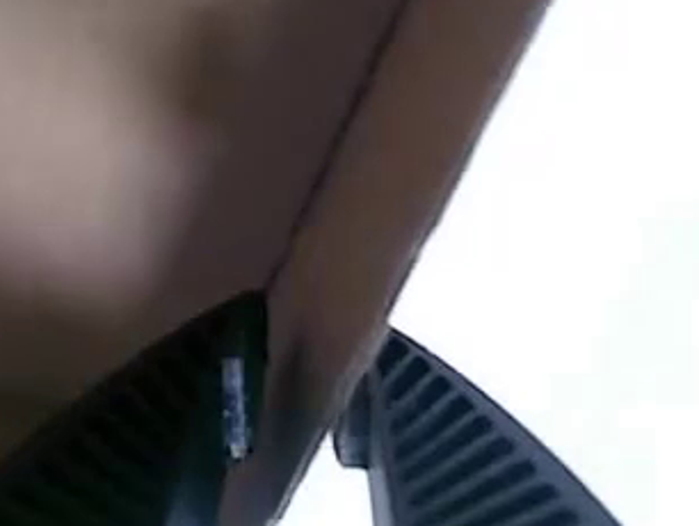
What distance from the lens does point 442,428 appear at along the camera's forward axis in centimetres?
11.3

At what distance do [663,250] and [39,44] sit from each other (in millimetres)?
98

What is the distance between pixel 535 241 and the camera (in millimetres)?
158

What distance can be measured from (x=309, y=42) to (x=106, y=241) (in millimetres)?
45

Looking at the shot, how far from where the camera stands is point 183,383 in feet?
0.398

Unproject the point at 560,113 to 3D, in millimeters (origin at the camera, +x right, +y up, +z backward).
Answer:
(31, 22, -149)

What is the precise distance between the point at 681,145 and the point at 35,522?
0.103 m

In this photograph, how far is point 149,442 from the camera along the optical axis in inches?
4.34

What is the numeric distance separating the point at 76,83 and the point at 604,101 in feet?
0.252

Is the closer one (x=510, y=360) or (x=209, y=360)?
(x=209, y=360)

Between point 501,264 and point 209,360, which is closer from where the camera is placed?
point 209,360

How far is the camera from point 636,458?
176 millimetres

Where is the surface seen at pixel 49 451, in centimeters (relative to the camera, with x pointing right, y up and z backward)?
(-3.1, -1.9, -10.6)

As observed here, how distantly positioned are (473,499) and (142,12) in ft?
0.280

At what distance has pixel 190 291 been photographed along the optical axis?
16.5 centimetres

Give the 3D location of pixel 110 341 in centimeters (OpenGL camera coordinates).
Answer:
(-3.9, -1.3, -16.8)

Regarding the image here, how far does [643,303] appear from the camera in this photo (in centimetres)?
16.3

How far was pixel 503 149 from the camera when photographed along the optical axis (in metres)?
0.151

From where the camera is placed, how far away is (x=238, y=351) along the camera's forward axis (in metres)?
0.127

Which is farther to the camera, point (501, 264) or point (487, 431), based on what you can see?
point (501, 264)

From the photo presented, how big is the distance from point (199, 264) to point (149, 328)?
15 mm
